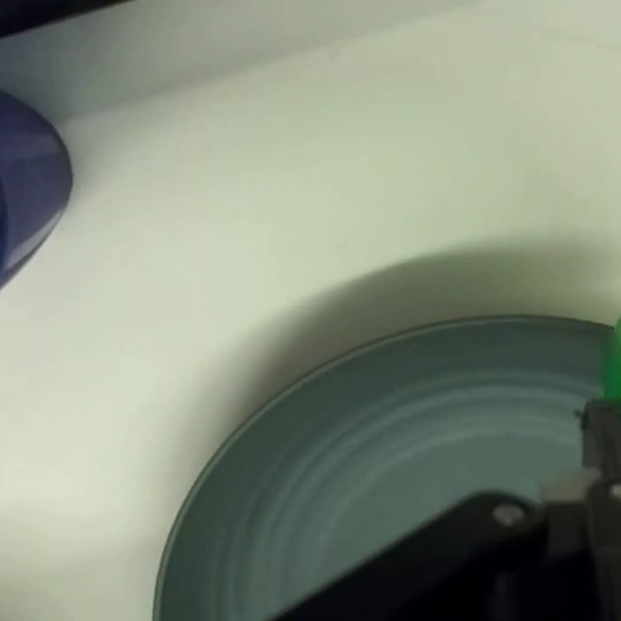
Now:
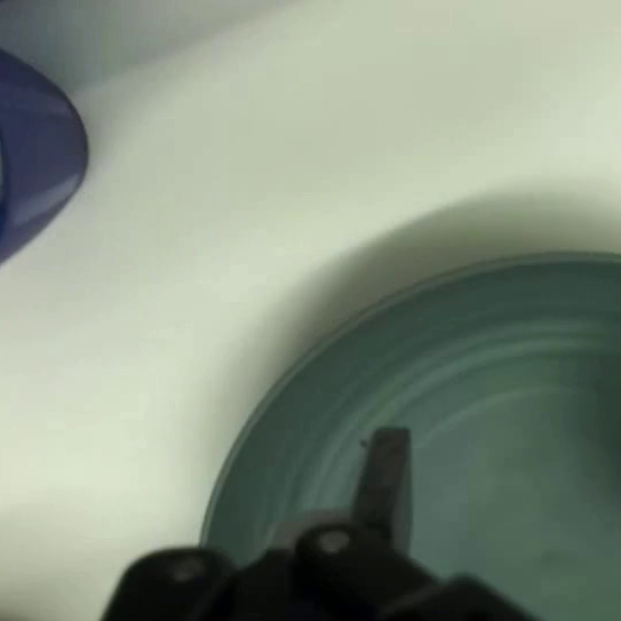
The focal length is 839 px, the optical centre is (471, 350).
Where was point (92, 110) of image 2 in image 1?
[79, 140]
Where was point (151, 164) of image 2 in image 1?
[135, 198]
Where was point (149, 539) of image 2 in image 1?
[108, 555]
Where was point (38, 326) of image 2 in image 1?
[11, 346]
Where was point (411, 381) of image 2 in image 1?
[375, 421]
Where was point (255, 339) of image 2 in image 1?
[226, 371]
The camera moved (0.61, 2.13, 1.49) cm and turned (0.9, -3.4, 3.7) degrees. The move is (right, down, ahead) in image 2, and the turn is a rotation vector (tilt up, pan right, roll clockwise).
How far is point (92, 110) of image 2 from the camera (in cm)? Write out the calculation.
Match in image 1: (79, 140)
Lens distortion: small
With the camera's turn undone = (79, 140) rotated by (-0.9, 3.4, -3.7) degrees = (128, 183)
Disparity in y = 183 - 110 = 73 px
Pixels from centre = 183 - 350 = -167 px
Depth = (focal length · move down - pixels from centre · move ahead) / disparity = (839 · 2.13 - (-167) · 1.49) / 73 = (1787.07 - (-248.83)) / 73 = 2035.9 / 73 = 27.9 cm
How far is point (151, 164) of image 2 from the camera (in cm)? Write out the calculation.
Match in image 1: (135, 198)
Lens distortion: small
With the camera's turn undone = (135, 198) rotated by (-0.9, 3.4, -3.7) degrees = (184, 235)
Disparity in y = 235 - 164 = 71 px
Pixels from centre = 235 - 350 = -115 px
Depth = (focal length · move down - pixels from centre · move ahead) / disparity = (839 · 2.13 - (-115) · 1.49) / 71 = (1787.07 - (-171.35)) / 71 = 1958.42 / 71 = 27.6 cm
